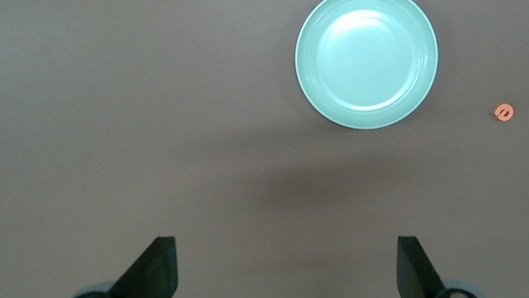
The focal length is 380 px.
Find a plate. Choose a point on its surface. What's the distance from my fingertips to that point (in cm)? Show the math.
Where the fingertips would meet: at (288, 244), depth ≈ 16.4 cm
Plate: at (368, 44), depth ≈ 53.3 cm
Ahead = object depth - fingertip depth = 53.3 - 16.4 = 36.9 cm
Right of the fingertips ≈ 9.1 cm
Down from the fingertips ≈ -14.5 cm
Distance = √(ahead² + right² + down²) = √(36.9² + 9.1² + (-14.5)²) = 40.7 cm
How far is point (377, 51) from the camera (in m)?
0.535
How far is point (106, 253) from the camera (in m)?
0.593
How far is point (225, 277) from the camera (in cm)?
59.6
